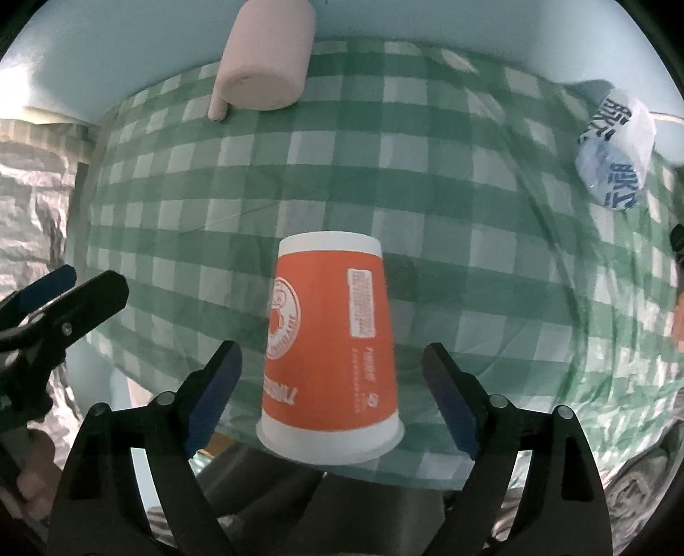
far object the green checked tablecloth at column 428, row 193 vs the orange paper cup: green checked tablecloth
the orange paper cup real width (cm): 6.5
